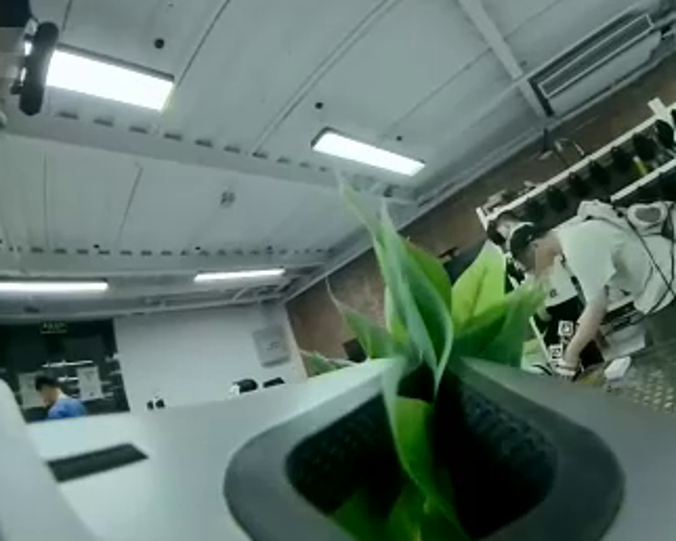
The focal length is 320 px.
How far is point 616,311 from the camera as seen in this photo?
2.09 meters

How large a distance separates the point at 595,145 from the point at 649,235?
7.578ft

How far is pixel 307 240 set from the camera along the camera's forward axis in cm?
487.1

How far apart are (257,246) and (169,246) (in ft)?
3.82

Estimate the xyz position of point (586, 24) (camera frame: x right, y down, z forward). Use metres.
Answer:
(2.076, -2.160, 1.659)

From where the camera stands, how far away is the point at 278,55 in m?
1.73

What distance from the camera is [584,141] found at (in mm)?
2508

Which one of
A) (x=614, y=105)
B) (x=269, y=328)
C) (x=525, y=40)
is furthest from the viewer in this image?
(x=269, y=328)

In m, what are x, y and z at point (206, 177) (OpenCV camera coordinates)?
(-1.171, -0.764, 2.751)

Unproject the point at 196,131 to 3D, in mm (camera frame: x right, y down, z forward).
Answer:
(-1069, -945, 2188)

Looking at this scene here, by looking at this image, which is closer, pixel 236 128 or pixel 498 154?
pixel 236 128

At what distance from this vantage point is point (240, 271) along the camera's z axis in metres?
4.29

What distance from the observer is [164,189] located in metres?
2.74

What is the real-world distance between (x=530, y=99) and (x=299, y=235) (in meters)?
3.47

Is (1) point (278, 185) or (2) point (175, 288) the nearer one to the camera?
(1) point (278, 185)

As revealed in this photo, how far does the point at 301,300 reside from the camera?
6.15 metres

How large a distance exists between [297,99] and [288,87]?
14.4cm

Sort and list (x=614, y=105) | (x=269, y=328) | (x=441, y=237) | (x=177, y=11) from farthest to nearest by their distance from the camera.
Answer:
(x=269, y=328) > (x=441, y=237) > (x=614, y=105) > (x=177, y=11)

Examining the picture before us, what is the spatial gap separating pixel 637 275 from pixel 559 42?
2.38m

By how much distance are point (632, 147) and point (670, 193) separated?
539mm

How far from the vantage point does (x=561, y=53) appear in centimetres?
183.1

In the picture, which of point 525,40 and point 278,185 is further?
point 278,185

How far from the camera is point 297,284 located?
19.227 feet
